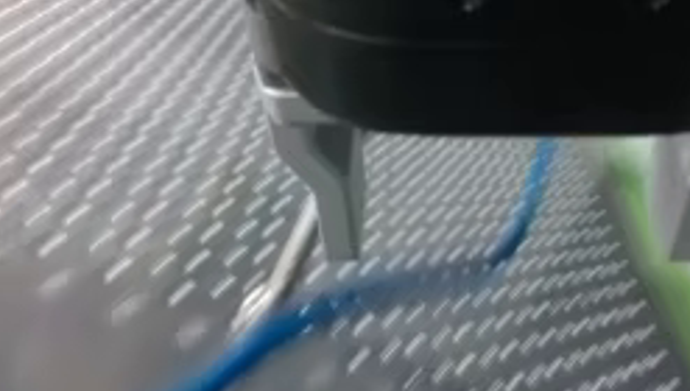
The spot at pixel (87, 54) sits 39.3 cm from the camera.
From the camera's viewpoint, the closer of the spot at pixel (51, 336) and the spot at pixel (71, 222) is the spot at pixel (51, 336).
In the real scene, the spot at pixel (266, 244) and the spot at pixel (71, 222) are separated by 6.8 cm, point to point.
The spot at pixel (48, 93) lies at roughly 34.7 cm from the camera.
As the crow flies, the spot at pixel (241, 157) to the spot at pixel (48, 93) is 7.7 cm.
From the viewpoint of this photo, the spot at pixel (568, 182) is 52.5 cm away.
